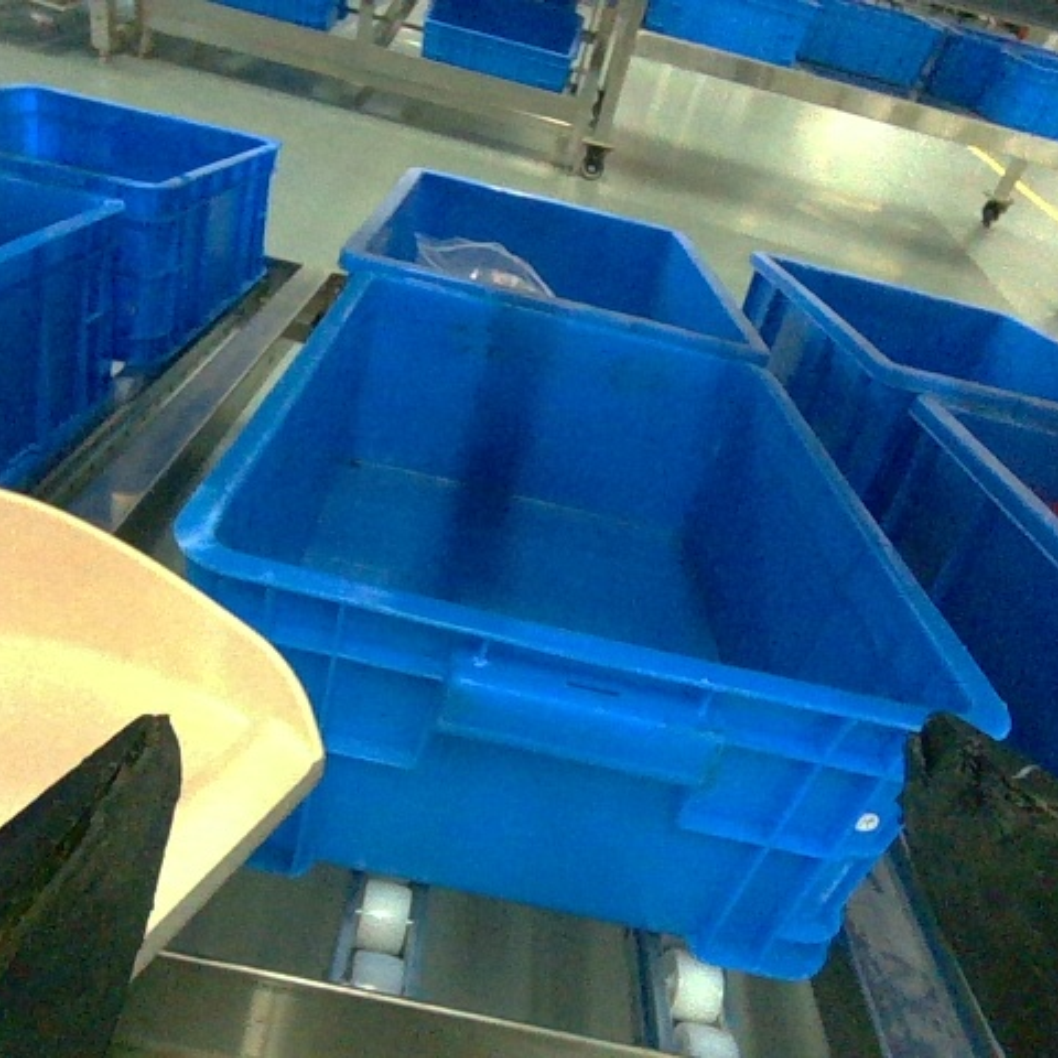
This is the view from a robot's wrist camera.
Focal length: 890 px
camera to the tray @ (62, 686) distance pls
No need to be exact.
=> About 28 cm.
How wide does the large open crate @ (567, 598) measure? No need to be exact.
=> About 31 cm.
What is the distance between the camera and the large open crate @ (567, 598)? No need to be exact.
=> About 65 cm.
